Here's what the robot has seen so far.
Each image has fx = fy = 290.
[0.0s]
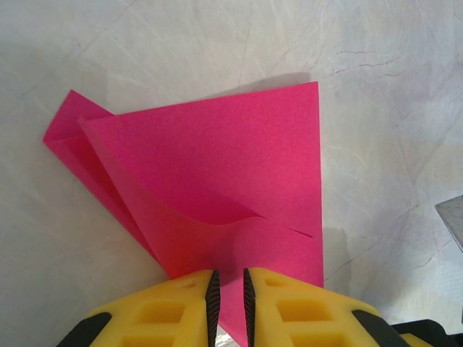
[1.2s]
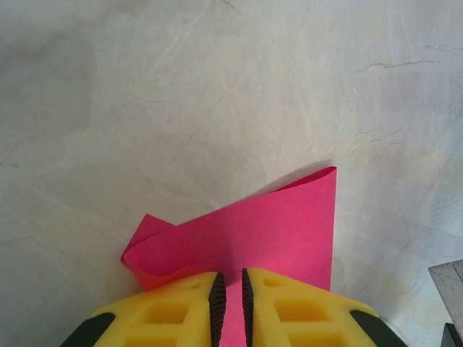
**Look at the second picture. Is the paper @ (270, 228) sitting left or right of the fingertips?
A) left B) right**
B

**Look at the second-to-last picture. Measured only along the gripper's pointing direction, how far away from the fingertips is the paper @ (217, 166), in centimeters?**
0.8 cm

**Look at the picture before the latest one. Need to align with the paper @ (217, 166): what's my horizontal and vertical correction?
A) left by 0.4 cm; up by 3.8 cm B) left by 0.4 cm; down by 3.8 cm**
A

